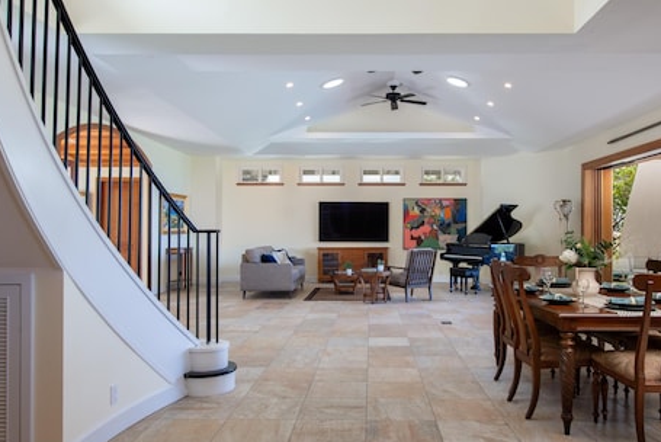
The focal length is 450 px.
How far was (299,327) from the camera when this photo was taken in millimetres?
5842

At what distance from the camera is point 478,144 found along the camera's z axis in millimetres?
9249

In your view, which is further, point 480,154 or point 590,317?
point 480,154

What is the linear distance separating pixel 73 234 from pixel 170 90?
3907 millimetres

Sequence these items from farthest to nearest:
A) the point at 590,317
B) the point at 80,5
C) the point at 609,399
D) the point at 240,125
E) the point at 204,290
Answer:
1. the point at 204,290
2. the point at 240,125
3. the point at 80,5
4. the point at 609,399
5. the point at 590,317

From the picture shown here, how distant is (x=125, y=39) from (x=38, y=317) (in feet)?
8.99

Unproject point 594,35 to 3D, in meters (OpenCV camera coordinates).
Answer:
(2.29, -1.60, 3.74)

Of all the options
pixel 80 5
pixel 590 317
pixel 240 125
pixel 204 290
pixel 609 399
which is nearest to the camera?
pixel 590 317

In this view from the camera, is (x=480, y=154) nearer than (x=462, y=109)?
No

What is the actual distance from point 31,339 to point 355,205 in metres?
8.51

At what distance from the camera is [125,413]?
2.90m

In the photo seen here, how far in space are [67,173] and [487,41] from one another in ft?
11.3

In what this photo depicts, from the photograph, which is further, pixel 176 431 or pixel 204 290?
pixel 204 290

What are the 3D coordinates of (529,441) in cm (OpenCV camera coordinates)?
(121, 133, 260)

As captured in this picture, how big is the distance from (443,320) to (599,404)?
10.2 ft

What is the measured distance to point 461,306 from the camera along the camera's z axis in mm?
7383

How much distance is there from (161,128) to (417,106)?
5063mm

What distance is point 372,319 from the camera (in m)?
6.37

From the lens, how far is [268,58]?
482 cm

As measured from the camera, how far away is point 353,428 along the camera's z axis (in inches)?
113

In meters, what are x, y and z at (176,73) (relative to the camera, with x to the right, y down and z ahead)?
(-1.77, -1.71, 5.39)

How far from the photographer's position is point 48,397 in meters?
2.38

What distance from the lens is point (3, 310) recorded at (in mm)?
2366
